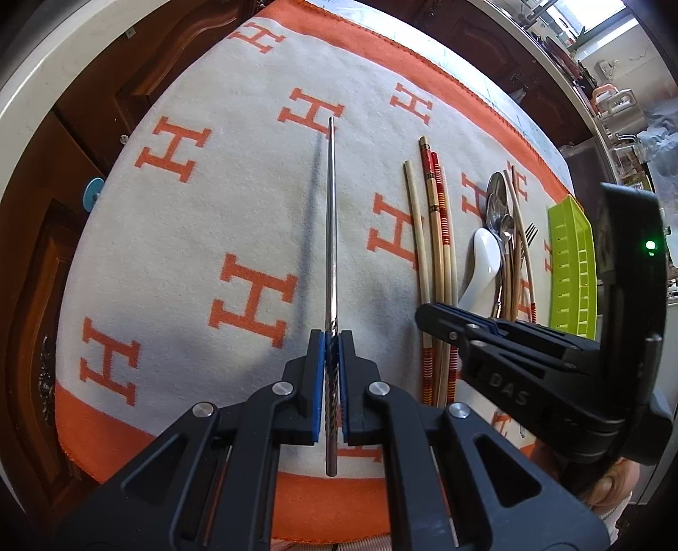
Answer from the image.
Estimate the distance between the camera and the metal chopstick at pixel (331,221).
About 150 millimeters.
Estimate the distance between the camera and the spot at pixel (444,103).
About 230 millimeters.
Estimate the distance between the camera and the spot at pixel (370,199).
About 175 millimeters.
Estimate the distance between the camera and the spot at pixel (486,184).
About 224 millimeters.
